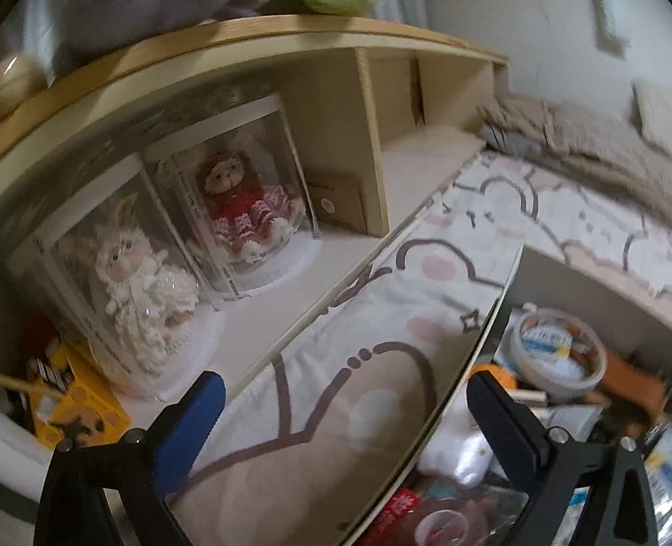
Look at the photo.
The distance between the lens and pixel [429, 165] is 57.4cm.
The distance from pixel [567, 403] to pixel [502, 273] is 23.4cm.
In the comparison between pixel [114, 360] and pixel [194, 393], the closer to the camera is pixel [194, 393].
The distance from the camera to pixel [438, 277] is 33.9cm.
In this photo, of pixel [502, 273] and pixel [567, 403], the more distant one is pixel [502, 273].
